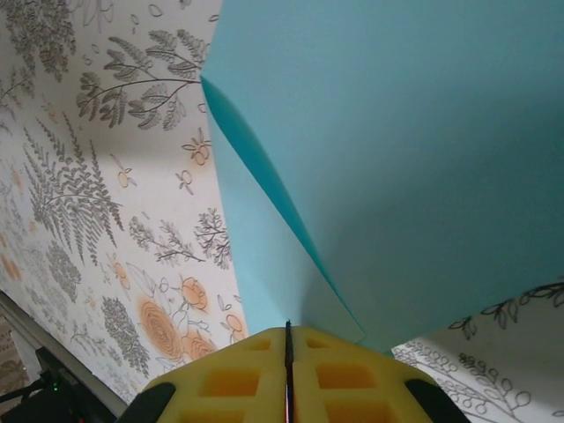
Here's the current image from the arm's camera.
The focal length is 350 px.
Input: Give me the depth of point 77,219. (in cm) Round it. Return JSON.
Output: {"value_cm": 22}
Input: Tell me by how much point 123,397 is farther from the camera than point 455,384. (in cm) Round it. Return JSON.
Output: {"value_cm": 20}
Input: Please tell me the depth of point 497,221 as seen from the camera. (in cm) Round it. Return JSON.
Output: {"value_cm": 7}
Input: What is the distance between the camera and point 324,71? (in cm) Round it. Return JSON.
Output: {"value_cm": 8}
